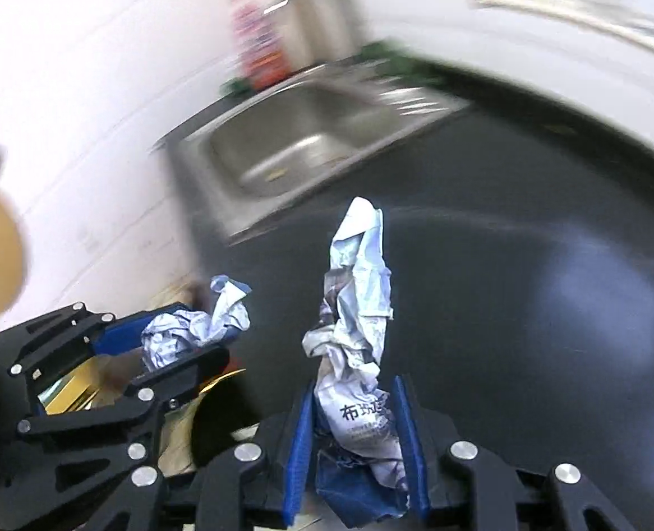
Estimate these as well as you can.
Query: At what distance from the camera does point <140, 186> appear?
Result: Around 935 mm.
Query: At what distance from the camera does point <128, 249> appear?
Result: Around 1021 mm.
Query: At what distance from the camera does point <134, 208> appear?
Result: Around 961 mm.
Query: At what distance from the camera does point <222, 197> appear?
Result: Around 488 mm.
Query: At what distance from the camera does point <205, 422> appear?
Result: Around 614 mm.
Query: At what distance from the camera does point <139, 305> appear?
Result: Around 1149 mm.
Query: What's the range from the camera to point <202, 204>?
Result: Looks like 513 mm.
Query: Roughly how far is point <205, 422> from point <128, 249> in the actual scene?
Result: About 692 mm.
